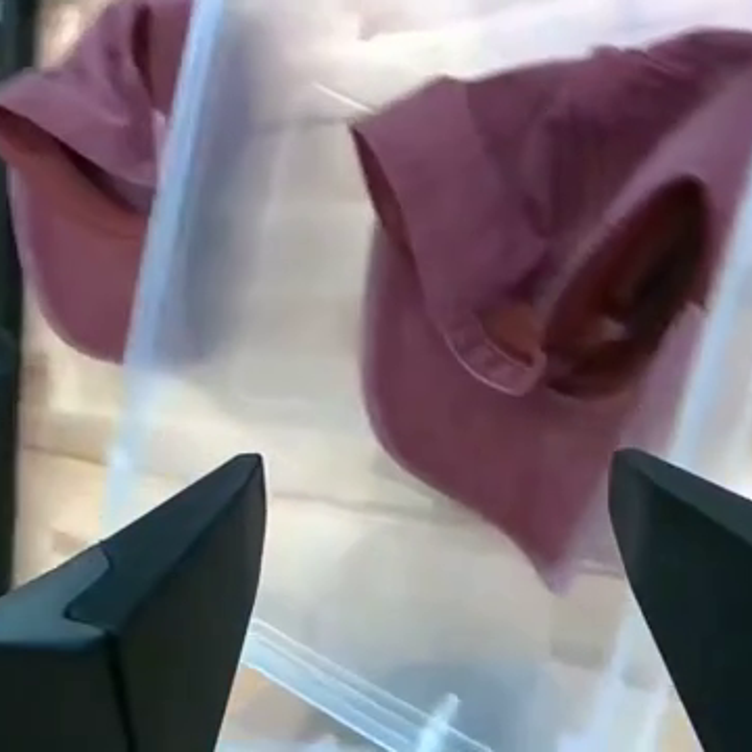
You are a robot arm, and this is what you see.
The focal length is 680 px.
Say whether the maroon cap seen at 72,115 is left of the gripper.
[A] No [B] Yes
B
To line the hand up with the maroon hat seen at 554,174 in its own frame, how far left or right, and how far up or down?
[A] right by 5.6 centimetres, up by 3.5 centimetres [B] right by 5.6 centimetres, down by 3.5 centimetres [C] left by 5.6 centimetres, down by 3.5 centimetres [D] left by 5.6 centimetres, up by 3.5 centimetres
A
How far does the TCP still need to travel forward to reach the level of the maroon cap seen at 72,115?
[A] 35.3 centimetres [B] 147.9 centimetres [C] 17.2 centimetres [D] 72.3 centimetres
A
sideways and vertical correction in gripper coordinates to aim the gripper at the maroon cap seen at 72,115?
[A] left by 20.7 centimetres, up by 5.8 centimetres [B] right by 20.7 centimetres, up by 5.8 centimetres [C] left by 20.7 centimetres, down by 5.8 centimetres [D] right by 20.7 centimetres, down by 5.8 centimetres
A
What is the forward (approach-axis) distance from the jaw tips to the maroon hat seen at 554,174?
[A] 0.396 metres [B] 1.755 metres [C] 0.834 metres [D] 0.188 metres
D
